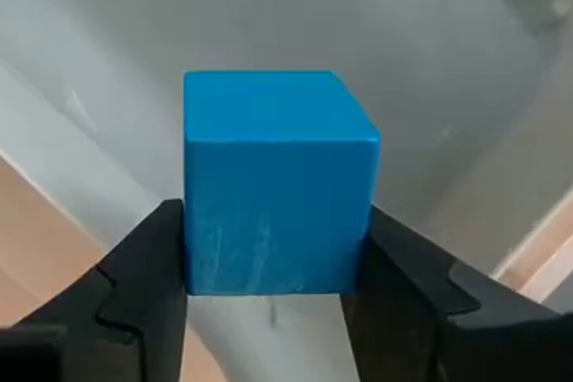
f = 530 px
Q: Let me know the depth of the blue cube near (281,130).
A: 8.1cm
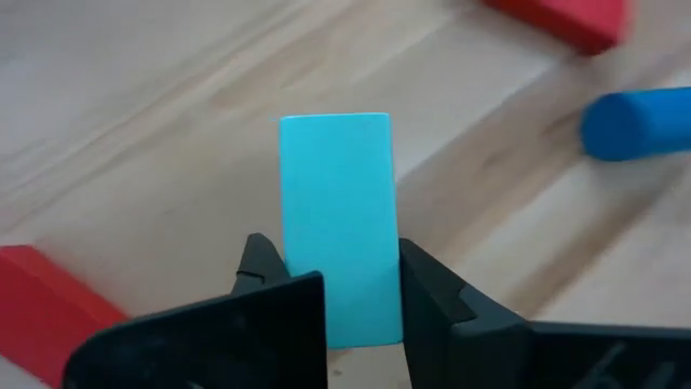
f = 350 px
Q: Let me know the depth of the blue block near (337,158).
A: 9.0cm
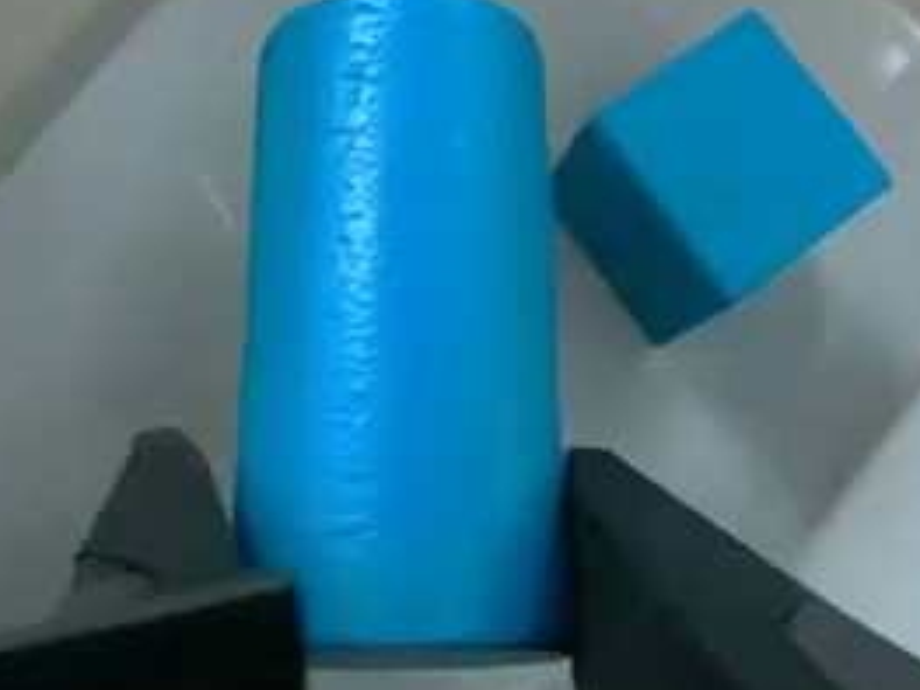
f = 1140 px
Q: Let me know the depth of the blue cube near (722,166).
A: 14.2cm
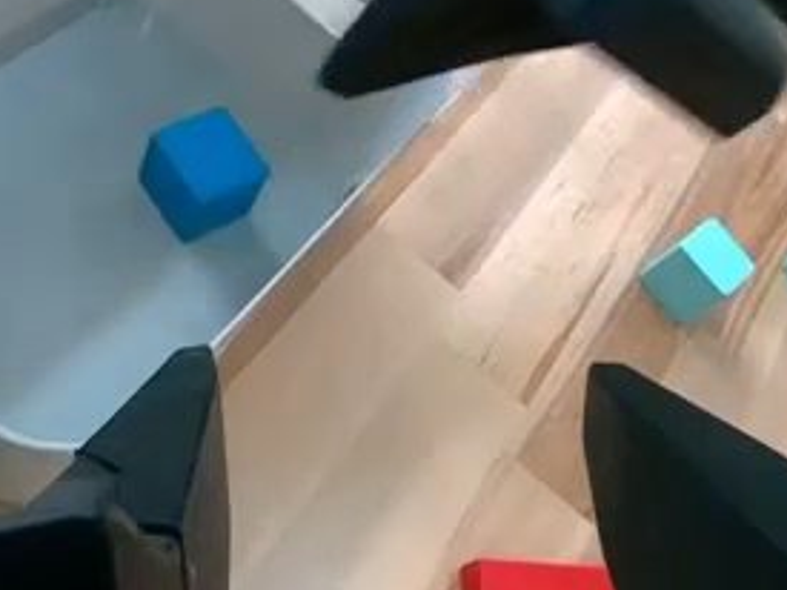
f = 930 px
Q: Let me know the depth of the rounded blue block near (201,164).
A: 30.5cm
